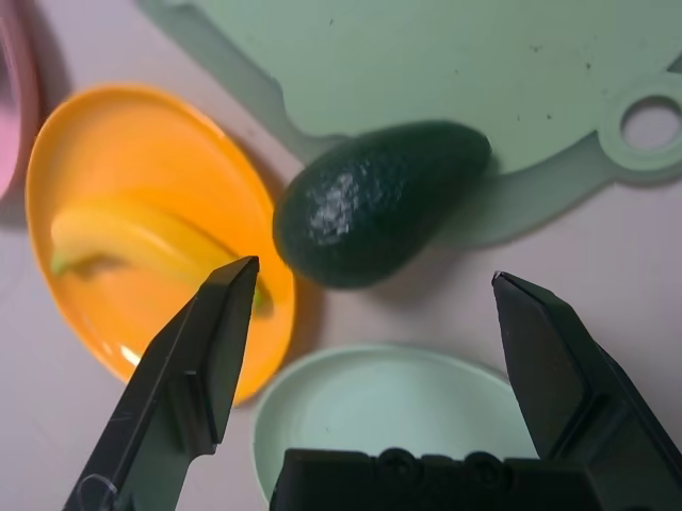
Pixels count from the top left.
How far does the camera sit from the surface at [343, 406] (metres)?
0.248 m
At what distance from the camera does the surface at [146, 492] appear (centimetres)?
6.8 cm
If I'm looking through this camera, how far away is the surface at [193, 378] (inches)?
3.1 in
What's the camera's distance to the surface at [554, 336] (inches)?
3.6 in
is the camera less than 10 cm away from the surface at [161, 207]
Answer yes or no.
no
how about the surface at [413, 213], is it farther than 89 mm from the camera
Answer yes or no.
yes
